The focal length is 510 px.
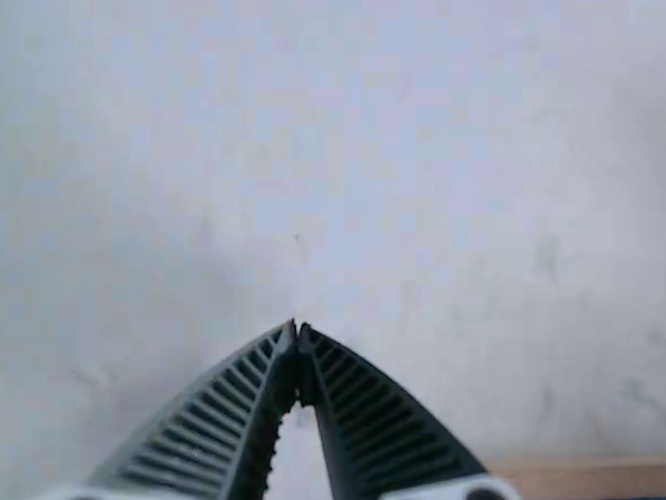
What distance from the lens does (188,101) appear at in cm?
14.3

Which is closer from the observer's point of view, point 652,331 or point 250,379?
point 250,379

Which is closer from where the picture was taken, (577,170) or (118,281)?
(118,281)

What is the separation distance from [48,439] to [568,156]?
0.171 m

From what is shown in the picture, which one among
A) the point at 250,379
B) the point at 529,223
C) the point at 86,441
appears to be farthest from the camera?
the point at 529,223

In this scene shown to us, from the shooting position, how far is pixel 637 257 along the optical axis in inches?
6.39

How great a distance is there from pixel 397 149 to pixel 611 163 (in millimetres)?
70

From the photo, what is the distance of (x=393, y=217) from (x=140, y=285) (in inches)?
2.92

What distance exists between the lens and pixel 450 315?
0.150 meters

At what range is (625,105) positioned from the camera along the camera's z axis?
167 millimetres

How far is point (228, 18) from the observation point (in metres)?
0.146

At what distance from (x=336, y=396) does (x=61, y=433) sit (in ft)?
0.261

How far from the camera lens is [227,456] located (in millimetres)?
87

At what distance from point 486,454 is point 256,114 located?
0.118 meters

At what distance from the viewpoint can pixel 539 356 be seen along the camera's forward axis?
15.5cm

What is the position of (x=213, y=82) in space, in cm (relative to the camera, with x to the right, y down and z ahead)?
(-3.5, -4.8, 14.5)

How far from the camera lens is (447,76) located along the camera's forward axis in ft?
0.515

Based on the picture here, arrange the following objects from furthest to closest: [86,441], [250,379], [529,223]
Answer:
[529,223]
[86,441]
[250,379]

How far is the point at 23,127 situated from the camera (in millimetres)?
135

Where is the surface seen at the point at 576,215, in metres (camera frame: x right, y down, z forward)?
(0.075, -0.011, 0.160)

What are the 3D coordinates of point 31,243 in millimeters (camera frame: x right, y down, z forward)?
(-81, -2, 133)

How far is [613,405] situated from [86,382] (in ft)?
0.501

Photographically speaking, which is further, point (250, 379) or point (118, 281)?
point (118, 281)
